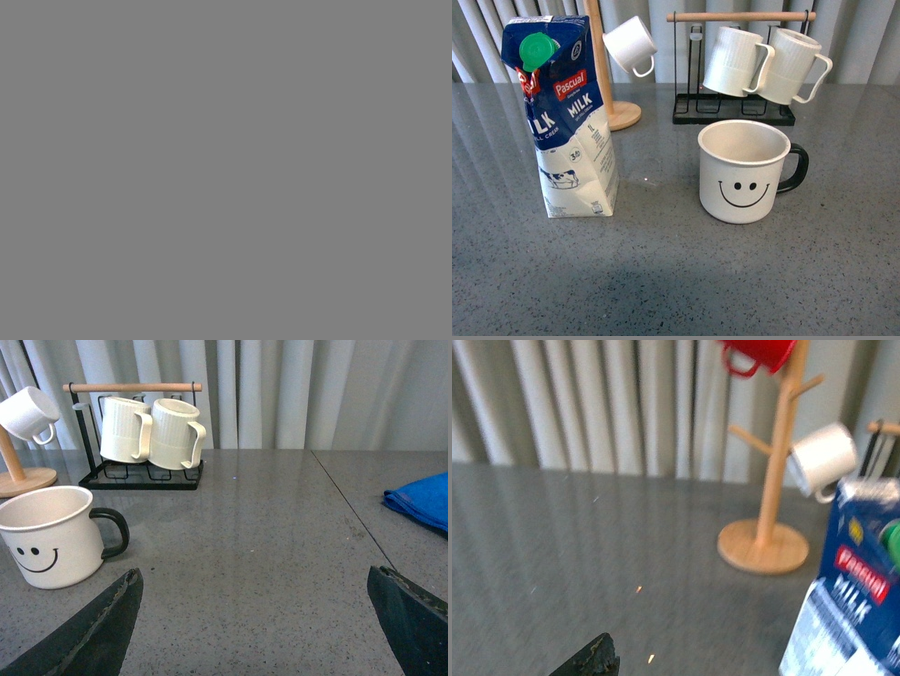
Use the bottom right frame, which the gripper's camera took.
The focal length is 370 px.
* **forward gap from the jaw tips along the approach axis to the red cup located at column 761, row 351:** 33 cm
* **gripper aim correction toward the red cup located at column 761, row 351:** 2 cm to the right / 7 cm up
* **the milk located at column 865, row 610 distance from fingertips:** 16 cm
